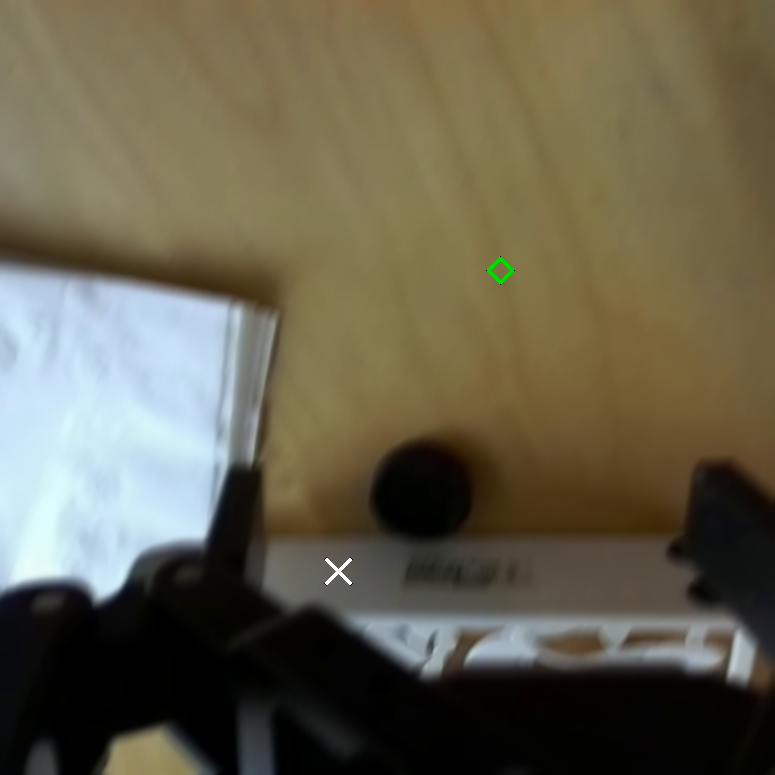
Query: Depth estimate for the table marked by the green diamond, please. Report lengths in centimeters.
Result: 21.1
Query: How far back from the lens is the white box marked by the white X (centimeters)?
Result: 24.1
